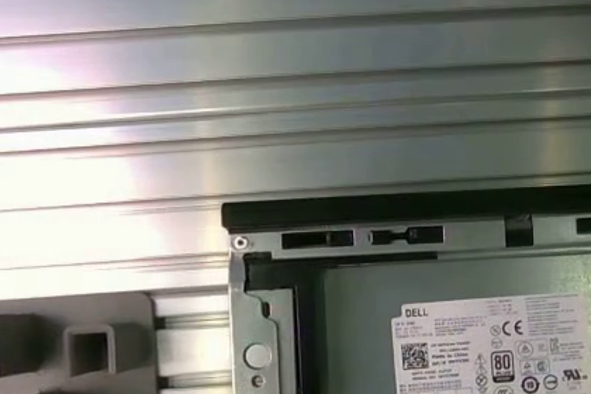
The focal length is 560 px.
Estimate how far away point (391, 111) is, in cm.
37.9
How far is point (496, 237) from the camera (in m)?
0.21
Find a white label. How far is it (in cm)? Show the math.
Location: (508, 351)
Edge pixels: (395, 360), (589, 344)
Size in pixels = √((589 - 395)² + (360 - 344)²) = 195 px
Physical size ≈ 7.6 cm
Distance from the camera = focal length × physical size / size in pixels = 560 × 7.6 / 195 = 21.8 cm
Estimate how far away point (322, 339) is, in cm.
21.4
